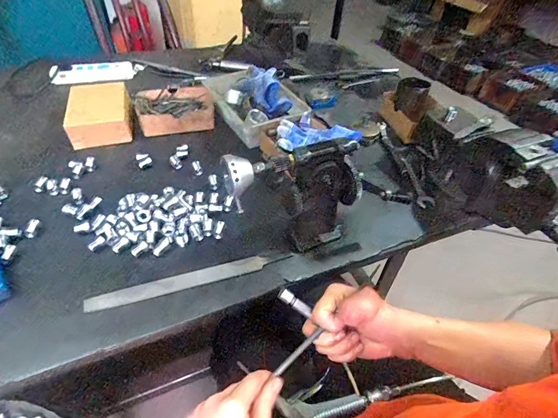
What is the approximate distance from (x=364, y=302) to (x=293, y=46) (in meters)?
1.058

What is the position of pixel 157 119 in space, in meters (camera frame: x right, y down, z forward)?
(-0.267, -0.196, 0.729)

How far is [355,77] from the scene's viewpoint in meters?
1.058

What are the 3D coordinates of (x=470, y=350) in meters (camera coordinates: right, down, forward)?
(0.206, 0.153, 0.359)

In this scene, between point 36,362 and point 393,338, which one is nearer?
point 393,338

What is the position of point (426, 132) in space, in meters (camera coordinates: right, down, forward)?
(0.317, -0.166, 0.719)

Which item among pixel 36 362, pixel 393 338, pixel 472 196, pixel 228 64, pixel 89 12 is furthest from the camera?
pixel 89 12

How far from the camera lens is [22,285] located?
18.46 inches

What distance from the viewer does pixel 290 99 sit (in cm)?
78.3

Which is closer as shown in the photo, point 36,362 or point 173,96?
point 36,362

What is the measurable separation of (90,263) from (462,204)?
65.7cm

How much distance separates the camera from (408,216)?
619 millimetres

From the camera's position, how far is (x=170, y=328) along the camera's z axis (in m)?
0.455

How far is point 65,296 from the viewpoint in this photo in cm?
46.7

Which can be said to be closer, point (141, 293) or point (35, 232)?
point (141, 293)

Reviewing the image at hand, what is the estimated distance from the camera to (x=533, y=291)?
1.301 meters

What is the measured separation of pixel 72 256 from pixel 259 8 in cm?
98.6

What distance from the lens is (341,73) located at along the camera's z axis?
1050mm

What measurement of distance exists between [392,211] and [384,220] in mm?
25

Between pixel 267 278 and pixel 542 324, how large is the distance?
53.47 inches

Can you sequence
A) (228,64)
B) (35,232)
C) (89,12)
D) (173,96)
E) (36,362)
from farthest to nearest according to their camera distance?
(89,12) → (228,64) → (173,96) → (35,232) → (36,362)

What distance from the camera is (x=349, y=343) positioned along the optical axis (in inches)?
13.67

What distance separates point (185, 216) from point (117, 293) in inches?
6.11
